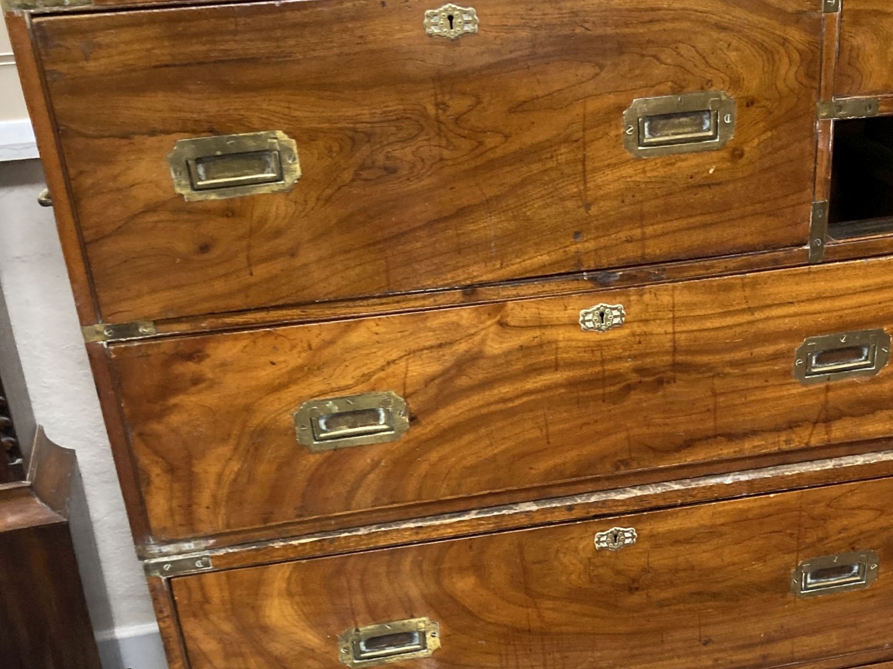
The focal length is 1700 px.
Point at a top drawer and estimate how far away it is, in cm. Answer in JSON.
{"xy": [432, 135], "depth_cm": 161.7}
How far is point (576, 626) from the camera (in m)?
1.870
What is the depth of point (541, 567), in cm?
182.7
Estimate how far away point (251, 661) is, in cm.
180.1
